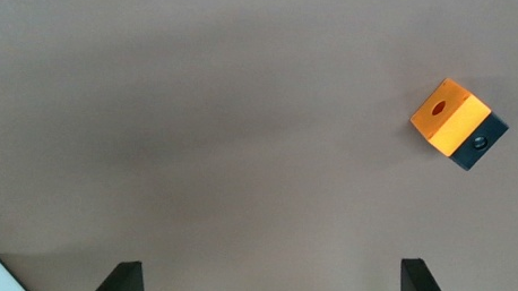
> Planning a pinch grasp: is the orange block seen at 452,111 narrower than the 34 mm finger gap?
no
> What is the depth value of the orange block seen at 452,111? Measure in mm. Number only.
496
